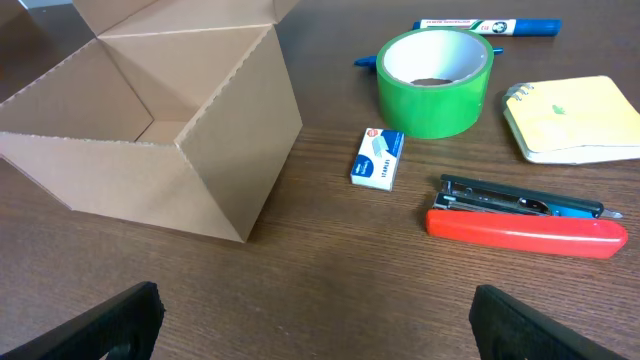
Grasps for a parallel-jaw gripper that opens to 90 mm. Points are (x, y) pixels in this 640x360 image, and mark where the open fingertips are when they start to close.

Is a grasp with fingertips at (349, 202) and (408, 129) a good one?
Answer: No

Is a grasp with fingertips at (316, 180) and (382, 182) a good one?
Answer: No

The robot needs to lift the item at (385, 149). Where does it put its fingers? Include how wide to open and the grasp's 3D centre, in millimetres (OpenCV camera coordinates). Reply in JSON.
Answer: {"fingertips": [[348, 158], [412, 166]], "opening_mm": 53, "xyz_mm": [51, -13, 265]}

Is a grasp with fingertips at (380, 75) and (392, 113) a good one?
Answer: No

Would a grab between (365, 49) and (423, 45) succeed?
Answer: No

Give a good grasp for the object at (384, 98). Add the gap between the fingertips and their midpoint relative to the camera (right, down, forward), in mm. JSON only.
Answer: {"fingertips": [[358, 90], [418, 83]], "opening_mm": 54, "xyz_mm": [65, -84, 295]}

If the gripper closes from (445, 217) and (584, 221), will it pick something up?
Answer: No

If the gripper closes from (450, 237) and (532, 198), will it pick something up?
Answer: No

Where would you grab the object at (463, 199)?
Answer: [[509, 266], [514, 182]]

